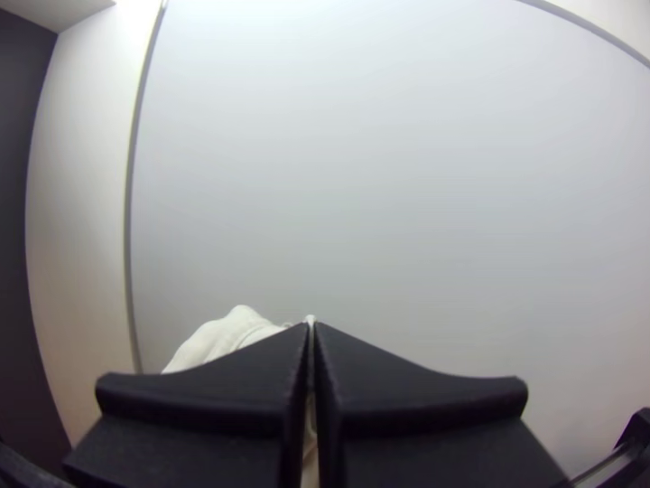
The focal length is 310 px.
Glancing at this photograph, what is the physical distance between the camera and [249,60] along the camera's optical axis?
1.870 ft

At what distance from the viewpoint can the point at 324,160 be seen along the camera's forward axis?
1.874ft

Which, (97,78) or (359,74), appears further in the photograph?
(97,78)

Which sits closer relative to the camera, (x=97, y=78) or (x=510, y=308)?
(x=510, y=308)

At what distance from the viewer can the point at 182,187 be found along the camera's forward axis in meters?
0.611

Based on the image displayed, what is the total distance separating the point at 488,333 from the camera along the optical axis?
1.803ft

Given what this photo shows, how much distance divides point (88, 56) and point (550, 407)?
1636mm

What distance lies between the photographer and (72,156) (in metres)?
0.655

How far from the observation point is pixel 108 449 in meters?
0.029

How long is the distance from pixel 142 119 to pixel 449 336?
33.02 inches

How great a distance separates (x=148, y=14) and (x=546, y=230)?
113.3 centimetres

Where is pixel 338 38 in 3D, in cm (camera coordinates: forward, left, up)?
(53.7, -3.4, 42.0)

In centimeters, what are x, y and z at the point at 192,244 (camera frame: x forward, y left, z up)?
(61.7, 27.9, 0.0)

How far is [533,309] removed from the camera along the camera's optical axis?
0.533 meters

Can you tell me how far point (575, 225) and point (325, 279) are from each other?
55.4 centimetres

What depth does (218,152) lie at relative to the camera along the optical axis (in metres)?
0.596

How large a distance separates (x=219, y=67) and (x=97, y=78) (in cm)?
44.0

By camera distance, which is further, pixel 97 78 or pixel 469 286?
pixel 97 78

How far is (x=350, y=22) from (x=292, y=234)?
46.4cm

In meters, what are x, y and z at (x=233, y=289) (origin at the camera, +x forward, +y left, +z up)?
(0.612, 0.186, -0.093)

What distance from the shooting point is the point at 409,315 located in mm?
570
